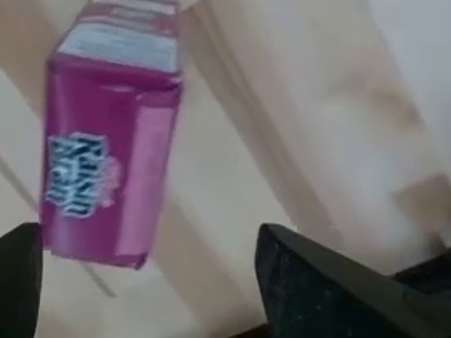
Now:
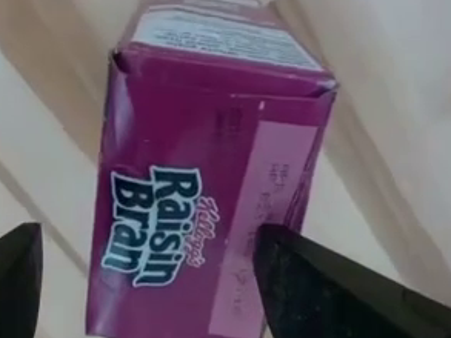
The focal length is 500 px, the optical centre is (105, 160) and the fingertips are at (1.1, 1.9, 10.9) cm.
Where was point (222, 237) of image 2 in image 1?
[123, 186]
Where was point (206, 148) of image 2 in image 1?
[108, 123]
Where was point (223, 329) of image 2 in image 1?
[127, 250]
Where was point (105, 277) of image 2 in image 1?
[45, 208]
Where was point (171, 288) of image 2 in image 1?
[90, 219]
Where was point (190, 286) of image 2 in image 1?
[102, 219]
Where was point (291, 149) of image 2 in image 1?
[160, 125]
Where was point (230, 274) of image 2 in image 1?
[129, 213]
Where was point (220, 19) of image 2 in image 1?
[130, 30]
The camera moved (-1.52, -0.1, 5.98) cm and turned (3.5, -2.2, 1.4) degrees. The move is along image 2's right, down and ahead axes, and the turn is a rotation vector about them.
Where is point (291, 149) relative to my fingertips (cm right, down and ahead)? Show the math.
Same point in image 1: (160, 125)
Lens distortion: small
Without the rotation = (160, 125) rotated by (-3.5, 2.2, -1.4) degrees = (179, 154)
Shift in x = 179 − 291 = -112 px
Pixels from centre = 179 − 105 = 74 px
Depth = (focal length × move right − pixels from centre × move ahead) / shift = (500 × (-1.52) − 74 × 5.98) / (-112) = (-760 − 442.52) / (-112) = -1202.52 / (-112) = 10.7 cm
Right of the camera = (x − centre x) × depth / focal length = (291 − 105) × 10.7 / 500 = 4.0 cm
Down from the camera = (y − centre y) × depth / focal length = (149 − 160) × 10.7 / 500 = -0.2 cm
From the fingertips = (right, down, depth) − fingertips = (4.0, -0.2, 10.7) − (1.1, 1.9, 10.9) = (2.9, -2.1, -0.2) cm
Is that point where the fingertips would close? no
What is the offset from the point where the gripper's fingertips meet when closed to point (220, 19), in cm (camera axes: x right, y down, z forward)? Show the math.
Same point in image 1: (130, 30)
Lens distortion: small
Without the rotation = (130, 30) rotated by (-3.5, 2.2, -1.4) degrees = (146, 61)
Shift in x = 146 − 220 = -74 px
Pixels from centre = 146 − 105 = 41 px
Depth = (focal length × move right − pixels from centre × move ahead) / shift = (500 × (-1.52) − 41 × 5.98) / (-74) = (-760 − 245.18) / (-74) = -1005.18 / (-74) = 13.6 cm
Right of the camera = (x − centre x) × depth / focal length = (220 − 105) × 13.6 / 500 = 3.1 cm
Down from the camera = (y − centre y) × depth / focal length = (19 − 160) × 13.6 / 500 = -3.8 cm
From the fingertips = (right, down, depth) − fingertips = (3.1, -3.8, 13.6) − (1.1, 1.9, 10.9) = (2.0, -5.7, 2.7) cm
Is that point where the fingertips would close? no
